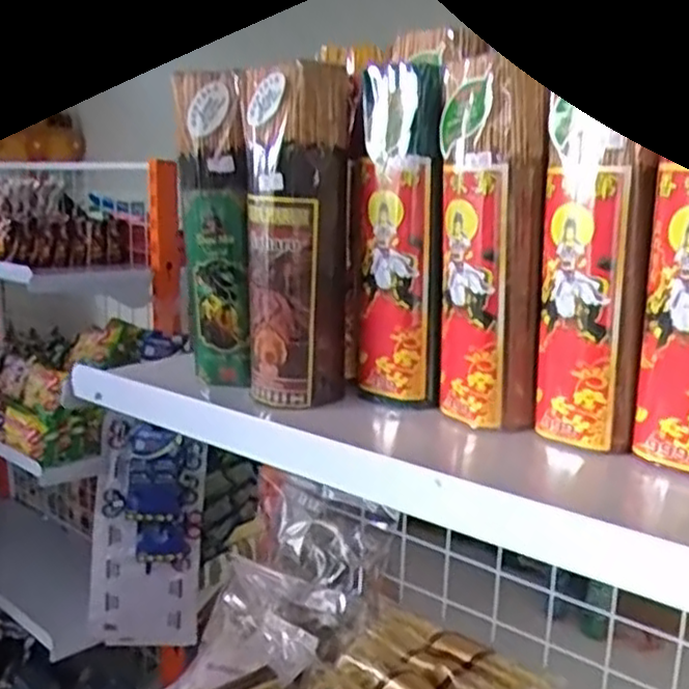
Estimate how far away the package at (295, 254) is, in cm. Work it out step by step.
Edges: (295, 61), (295, 408)
Actual size: about 29.7 cm
Size in pixels = 408 - 61 = 347 px
Focal length: about 730 px
Distance from the camera = focal length * actual size / size in pixels = 730 * 29.7 / 347 = 62.5 cm
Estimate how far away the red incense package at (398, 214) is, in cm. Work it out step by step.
Edges: (401, 62), (398, 401)
Actual size: about 29.0 cm
Size in pixels = sqrt((401 - 398)^2 + (401 - 62)^2) = 339 px
Distance from the camera = focal length * actual size / size in pixels = 730 * 29.0 / 339 = 62.4 cm
